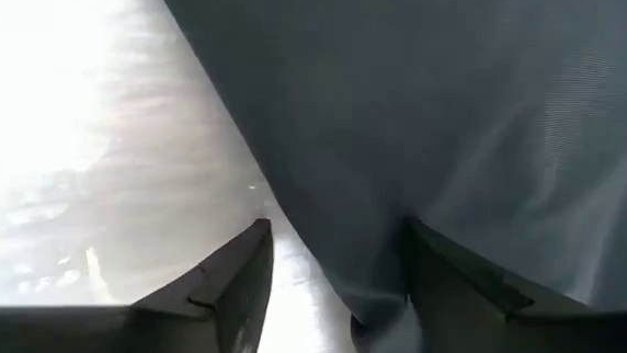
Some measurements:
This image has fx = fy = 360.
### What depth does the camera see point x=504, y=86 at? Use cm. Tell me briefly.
From where the picture was taken, point x=504, y=86 is about 11.9 centimetres away.

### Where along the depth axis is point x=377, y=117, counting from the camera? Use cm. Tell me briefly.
Relative to the camera, point x=377, y=117 sits at a depth of 10.8 centimetres.

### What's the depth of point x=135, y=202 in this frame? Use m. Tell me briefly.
The range from the camera to point x=135, y=202 is 0.092 metres.

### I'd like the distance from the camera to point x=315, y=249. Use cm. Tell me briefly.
Point x=315, y=249 sits 11.1 centimetres from the camera.

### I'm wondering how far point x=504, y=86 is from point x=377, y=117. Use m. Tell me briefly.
Going straight from point x=377, y=117 to point x=504, y=86 covers 0.047 metres.

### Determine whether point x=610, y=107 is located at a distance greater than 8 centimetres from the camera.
Yes.

